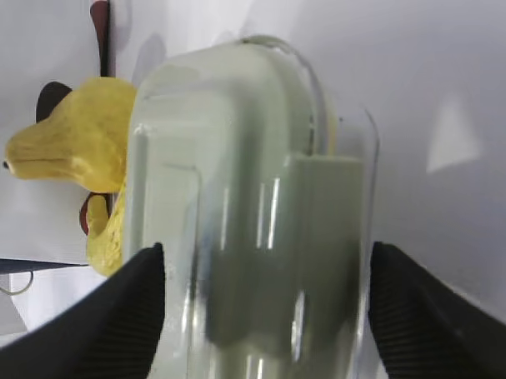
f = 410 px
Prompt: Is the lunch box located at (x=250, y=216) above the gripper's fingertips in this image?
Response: Yes.

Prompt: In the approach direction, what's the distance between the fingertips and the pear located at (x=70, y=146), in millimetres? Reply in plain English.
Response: Around 133 mm forward.

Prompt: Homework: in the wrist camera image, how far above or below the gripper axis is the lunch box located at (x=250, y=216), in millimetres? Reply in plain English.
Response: Estimate: 23 mm up.

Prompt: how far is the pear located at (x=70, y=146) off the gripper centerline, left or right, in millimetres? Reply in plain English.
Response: It comes to 111 mm left.

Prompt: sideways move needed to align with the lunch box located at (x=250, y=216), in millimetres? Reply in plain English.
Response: Something like 4 mm left.

